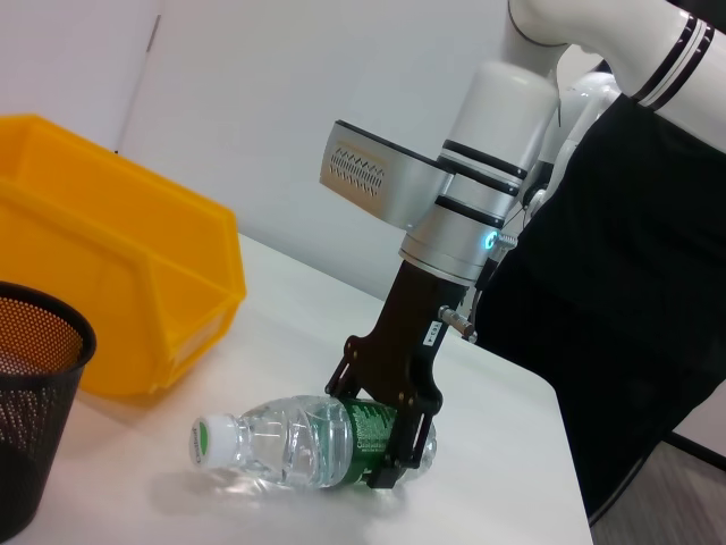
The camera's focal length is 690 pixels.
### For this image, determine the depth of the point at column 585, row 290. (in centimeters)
99.4 centimetres

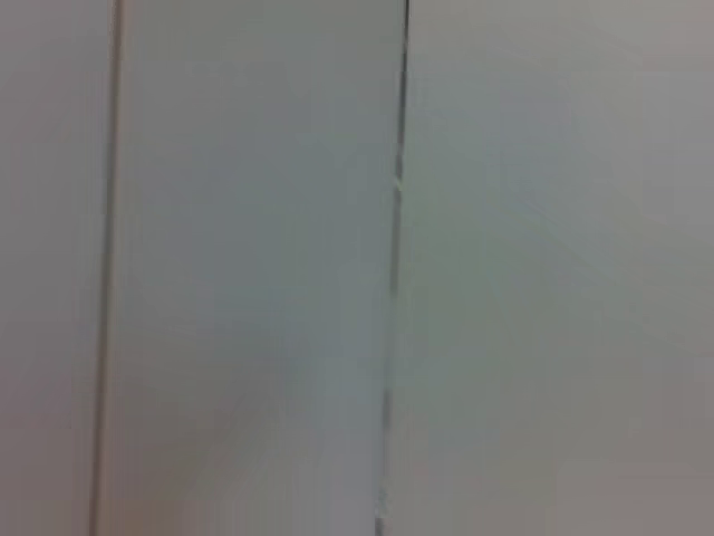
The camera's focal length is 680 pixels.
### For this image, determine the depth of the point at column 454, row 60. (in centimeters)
71.5 centimetres

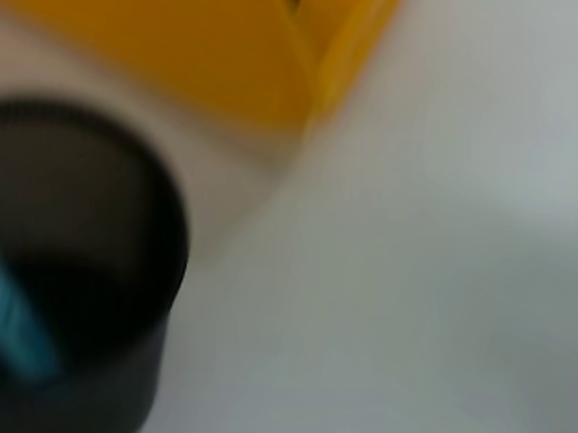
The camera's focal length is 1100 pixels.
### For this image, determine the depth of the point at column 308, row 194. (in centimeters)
40.0 centimetres

